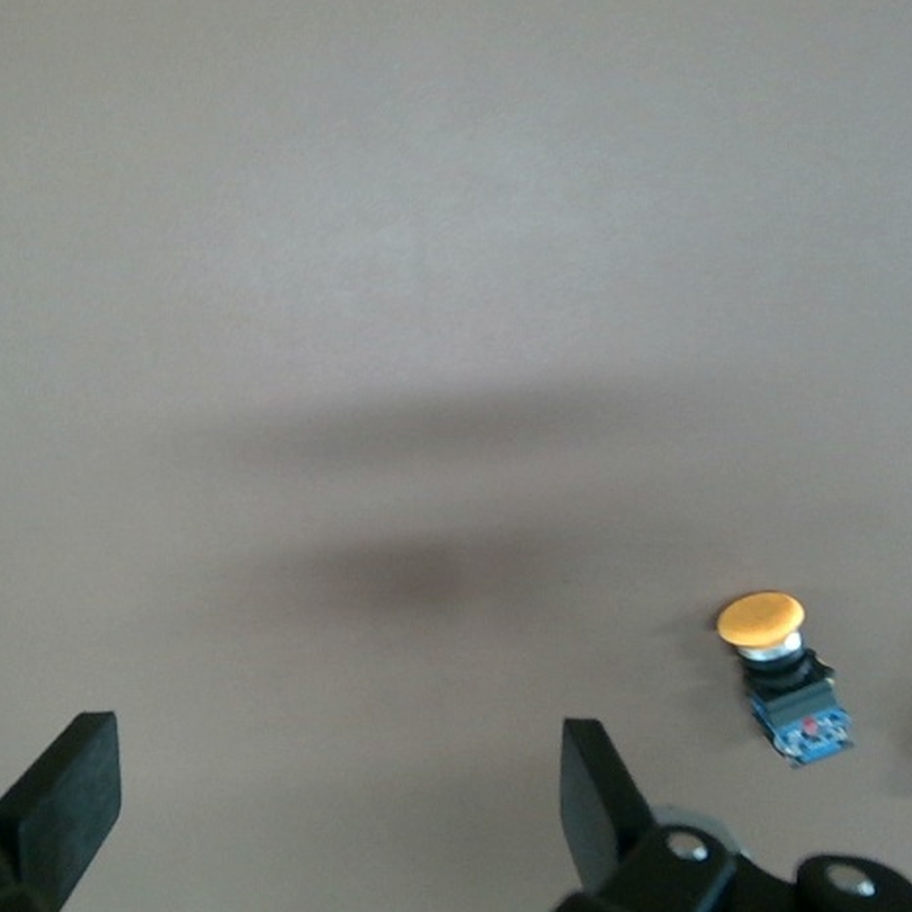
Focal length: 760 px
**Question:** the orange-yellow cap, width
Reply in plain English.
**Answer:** About 36 millimeters, judging by the image.

